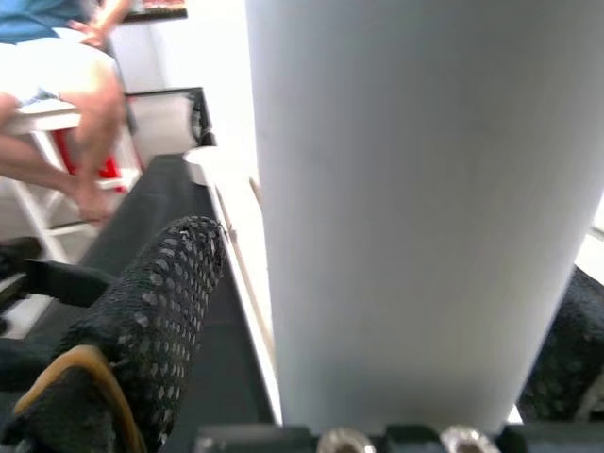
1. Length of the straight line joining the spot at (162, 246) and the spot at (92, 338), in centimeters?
Around 2.3 centimeters, point to point.
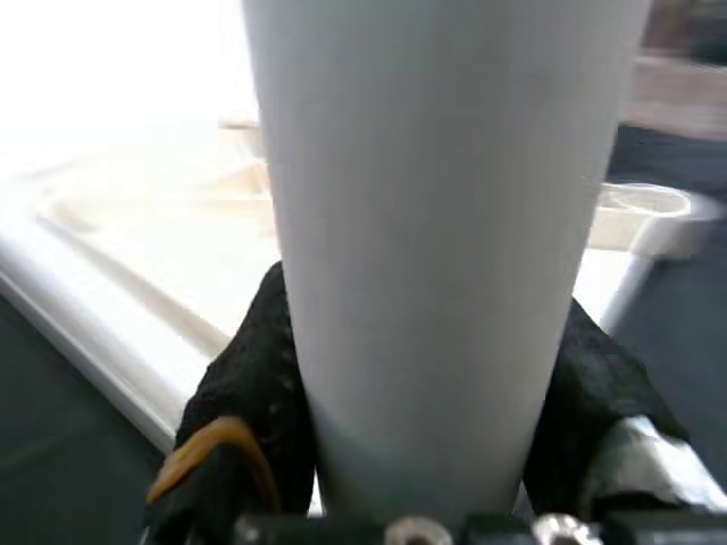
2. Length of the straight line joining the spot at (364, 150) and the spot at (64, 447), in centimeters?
Around 21.5 centimeters, point to point.
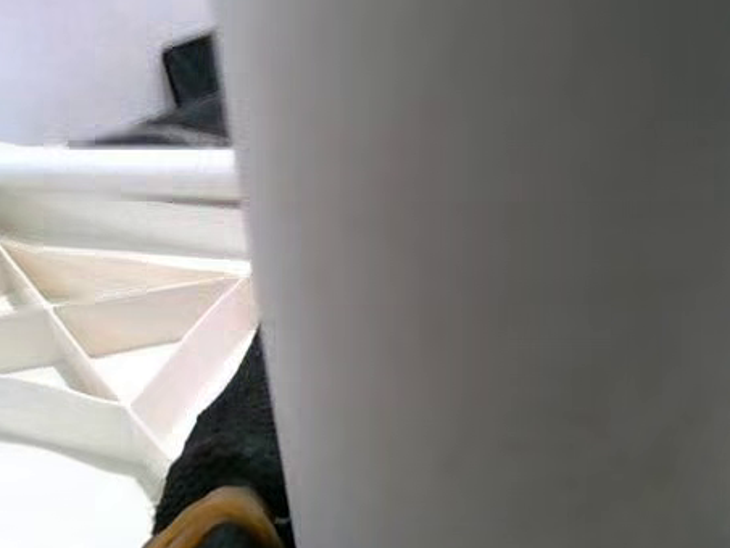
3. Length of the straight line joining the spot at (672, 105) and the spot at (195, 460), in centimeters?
Around 5.7 centimeters, point to point.
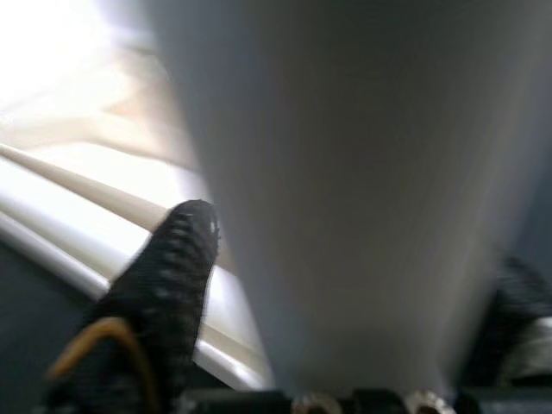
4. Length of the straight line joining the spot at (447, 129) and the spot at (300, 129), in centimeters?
Around 2.4 centimeters, point to point.
